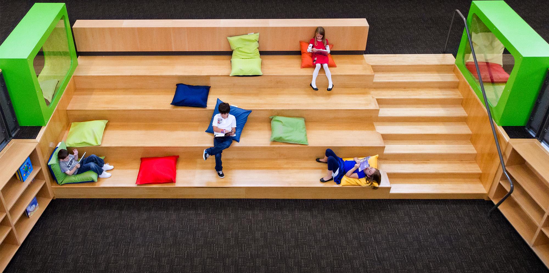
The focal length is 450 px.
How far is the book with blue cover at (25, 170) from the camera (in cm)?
480.1
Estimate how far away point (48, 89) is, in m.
5.260
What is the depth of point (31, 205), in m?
5.016
